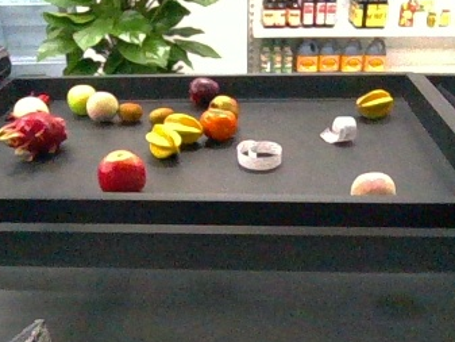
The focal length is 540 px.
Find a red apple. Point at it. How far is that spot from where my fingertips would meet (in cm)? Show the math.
Where the fingertips would meet: at (259, 334), depth ≈ 10.0 cm
Red apple: at (122, 172), depth ≈ 103.0 cm
Ahead = object depth - fingertip depth = 103.0 - 10.0 = 93.0 cm
Right of the fingertips ≈ -19.0 cm
Down from the fingertips ≈ -10.1 cm
Distance = sqrt(ahead^2 + right^2 + down^2) = sqrt(93.0^2 + (-19.0)^2 + (-10.1)^2) = 95.5 cm
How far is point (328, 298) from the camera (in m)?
0.786
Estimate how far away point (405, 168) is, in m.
1.139
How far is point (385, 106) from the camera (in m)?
1.357
